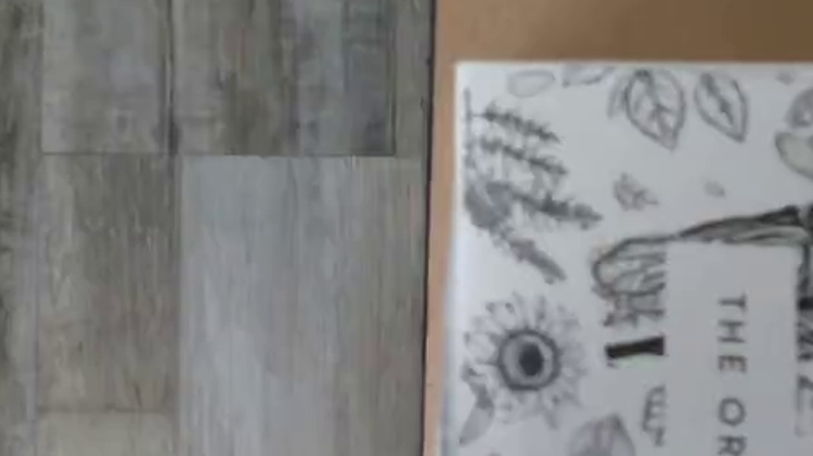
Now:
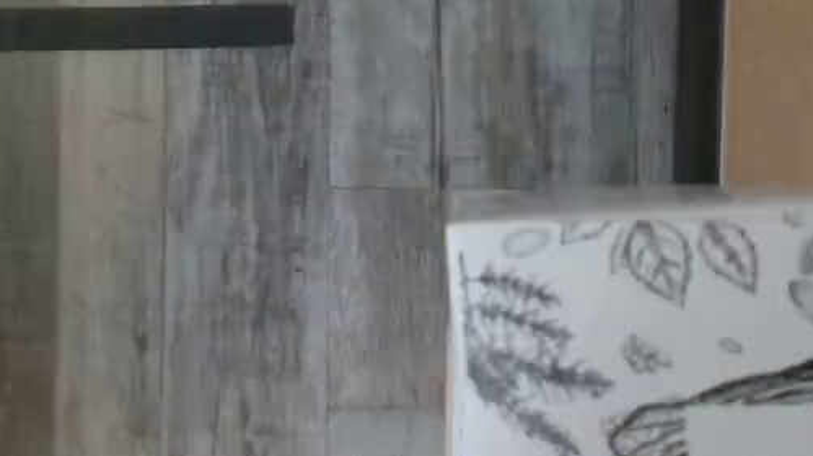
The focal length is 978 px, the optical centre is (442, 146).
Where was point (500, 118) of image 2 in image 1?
[240, 73]
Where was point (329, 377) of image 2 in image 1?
[40, 372]
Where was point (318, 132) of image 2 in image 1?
[29, 90]
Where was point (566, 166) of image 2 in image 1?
[315, 129]
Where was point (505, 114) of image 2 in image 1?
[245, 69]
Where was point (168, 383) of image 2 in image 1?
out of view
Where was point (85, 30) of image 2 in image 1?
out of view
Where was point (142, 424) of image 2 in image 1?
out of view
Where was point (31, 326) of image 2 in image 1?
out of view
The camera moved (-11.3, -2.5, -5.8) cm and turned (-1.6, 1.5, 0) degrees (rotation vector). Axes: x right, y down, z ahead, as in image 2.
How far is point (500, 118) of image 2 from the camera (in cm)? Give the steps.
In image 1: (240, 73)
Lens distortion: small
Without the rotation = (240, 73) rotated by (1.6, -1.5, 0) degrees = (213, 45)
Parallax in x = 213 − 500 = -287 px
Pixels from centre = 213 − 442 = -229 px
Depth = (focal length × move right − pixels from centre × move ahead) / parallax = (978 × (-11.3) − (-229) × (-5.8)) / (-287) = (-11051.4 − 1328.2) / (-287) = -12379.6 / (-287) = 43.1 cm
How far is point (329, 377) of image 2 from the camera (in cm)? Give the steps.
In image 1: (40, 372)
Lens distortion: small
Without the rotation = (40, 372) rotated by (1.6, -1.5, 0) degrees = (12, 346)
Parallax in x = 12 − 329 = -317 px
Pixels from centre = 12 − 442 = -430 px
Depth = (focal length × move right − pixels from centre × move ahead) / parallax = (978 × (-11.3) − (-430) × (-5.8)) / (-317) = (-11051.4 − 2494) / (-317) = -13545.4 / (-317) = 42.7 cm
